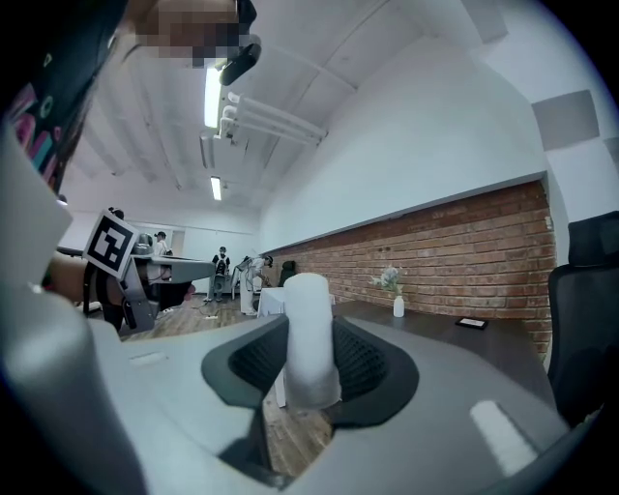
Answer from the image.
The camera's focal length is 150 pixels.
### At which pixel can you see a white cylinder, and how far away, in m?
310,334, 0.1 m

